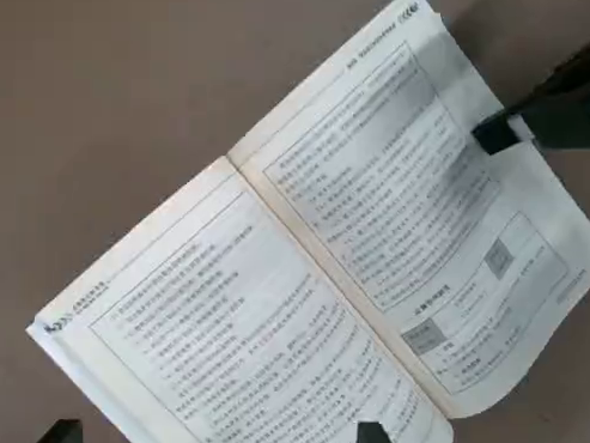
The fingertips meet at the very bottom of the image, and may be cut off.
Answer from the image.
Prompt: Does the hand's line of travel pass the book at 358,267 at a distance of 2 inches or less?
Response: No.

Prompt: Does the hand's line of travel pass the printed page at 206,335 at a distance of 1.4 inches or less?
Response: Yes.

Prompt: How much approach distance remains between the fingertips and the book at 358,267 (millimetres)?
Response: 141 millimetres.

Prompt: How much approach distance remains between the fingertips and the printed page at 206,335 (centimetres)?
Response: 10.7 centimetres.

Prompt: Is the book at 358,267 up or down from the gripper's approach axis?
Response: Up.

